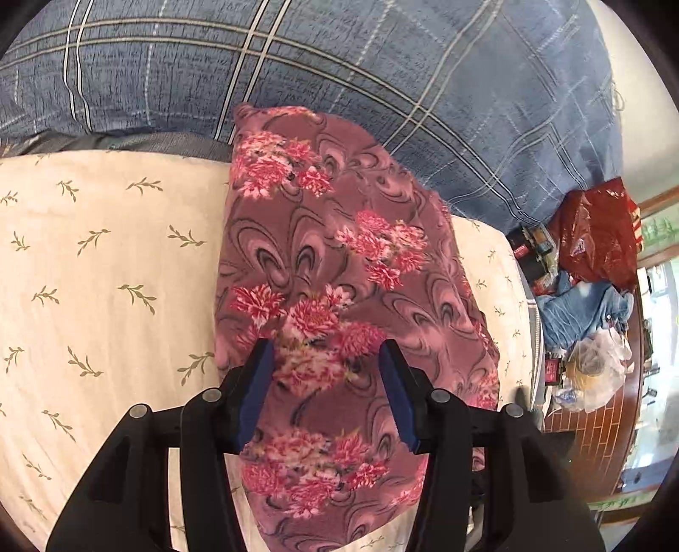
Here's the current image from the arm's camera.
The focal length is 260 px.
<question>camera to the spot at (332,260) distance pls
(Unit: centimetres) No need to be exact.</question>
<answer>~14 cm</answer>
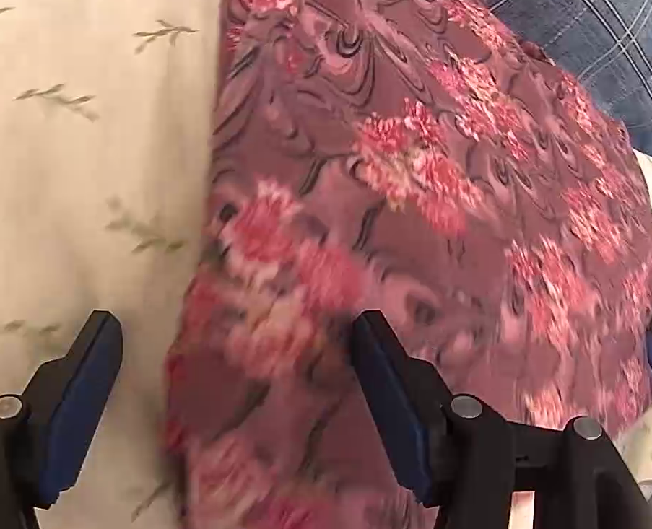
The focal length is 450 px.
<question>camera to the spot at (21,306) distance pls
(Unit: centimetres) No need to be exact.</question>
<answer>~9 cm</answer>
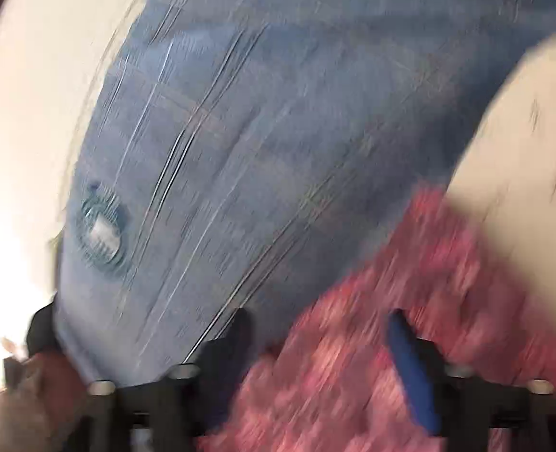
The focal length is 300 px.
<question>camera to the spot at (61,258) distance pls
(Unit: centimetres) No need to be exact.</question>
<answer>~45 cm</answer>
